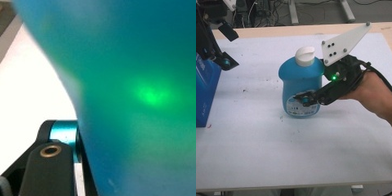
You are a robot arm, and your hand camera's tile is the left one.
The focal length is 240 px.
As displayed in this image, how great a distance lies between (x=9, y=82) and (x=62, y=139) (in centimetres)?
20.9

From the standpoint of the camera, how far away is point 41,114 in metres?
0.244

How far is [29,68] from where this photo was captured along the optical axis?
0.291 m

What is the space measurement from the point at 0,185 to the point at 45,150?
0.015 m

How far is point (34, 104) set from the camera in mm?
254

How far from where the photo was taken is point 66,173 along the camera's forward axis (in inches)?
2.56

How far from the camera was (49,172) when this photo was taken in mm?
66

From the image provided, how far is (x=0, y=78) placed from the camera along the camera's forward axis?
285 millimetres

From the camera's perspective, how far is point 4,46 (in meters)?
1.291

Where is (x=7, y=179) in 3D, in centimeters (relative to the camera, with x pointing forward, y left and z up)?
(7.8, 2.7, -2.4)

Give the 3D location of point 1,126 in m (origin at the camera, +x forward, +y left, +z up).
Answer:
(0.241, 0.087, -0.026)

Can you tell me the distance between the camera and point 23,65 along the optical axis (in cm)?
29.6

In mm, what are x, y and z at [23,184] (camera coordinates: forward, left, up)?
(63, 18, -21)

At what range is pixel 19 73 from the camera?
0.941ft
